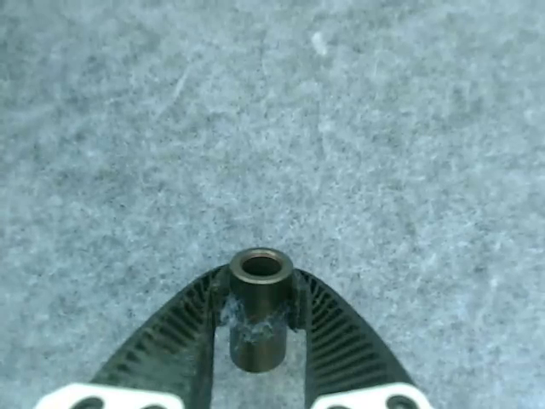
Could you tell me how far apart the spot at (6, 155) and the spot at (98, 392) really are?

127 mm.

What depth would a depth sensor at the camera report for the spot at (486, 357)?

134 mm.

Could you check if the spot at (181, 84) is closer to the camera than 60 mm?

Nope.

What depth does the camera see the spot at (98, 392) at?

72 mm.

